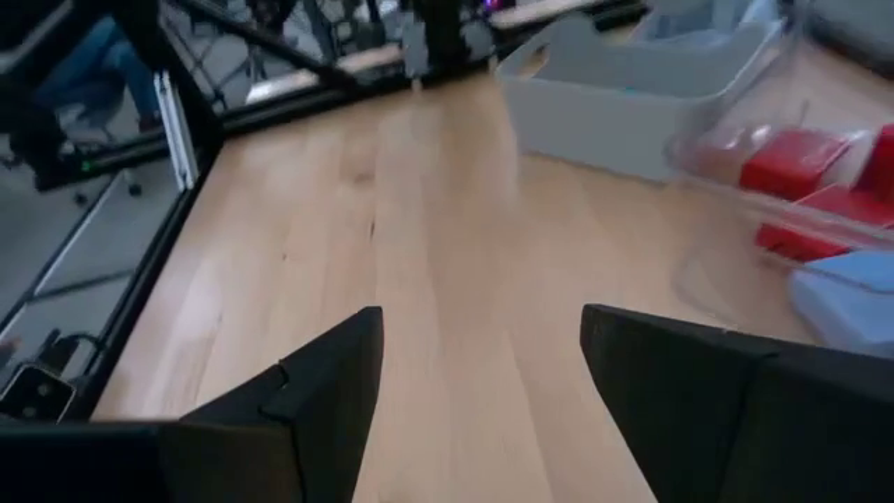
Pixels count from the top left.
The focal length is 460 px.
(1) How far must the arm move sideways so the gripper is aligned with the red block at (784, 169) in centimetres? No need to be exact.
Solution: right by 23
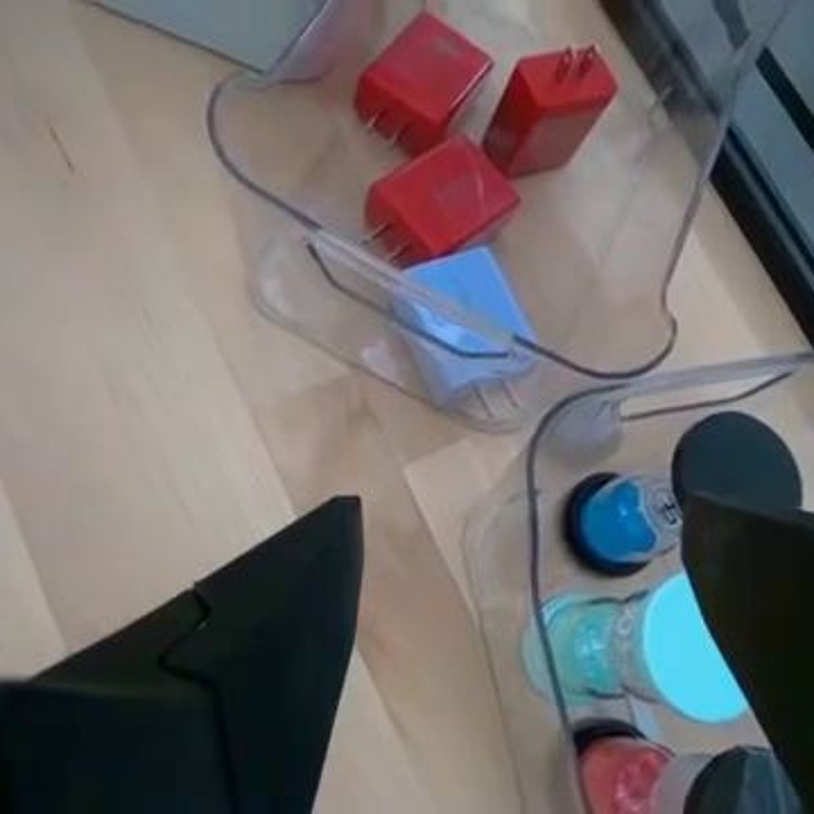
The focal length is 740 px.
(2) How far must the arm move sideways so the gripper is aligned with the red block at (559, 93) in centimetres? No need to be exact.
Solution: right by 3
